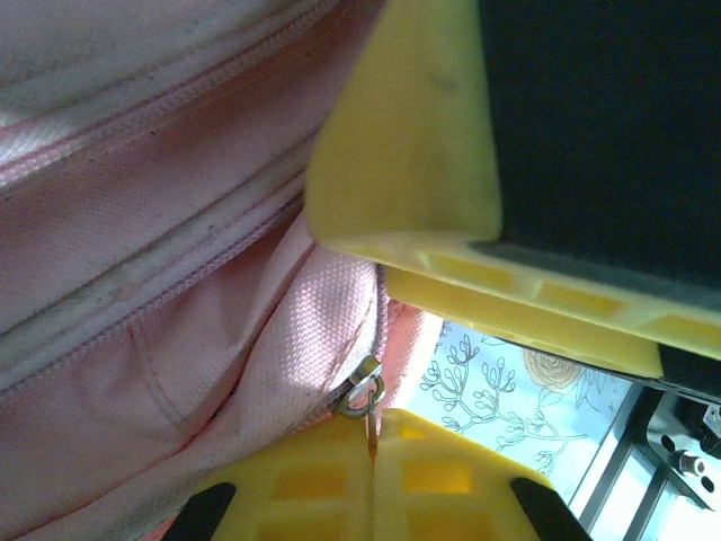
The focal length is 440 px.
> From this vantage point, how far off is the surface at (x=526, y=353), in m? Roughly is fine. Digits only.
0.22
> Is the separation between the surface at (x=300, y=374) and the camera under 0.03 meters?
Nope.
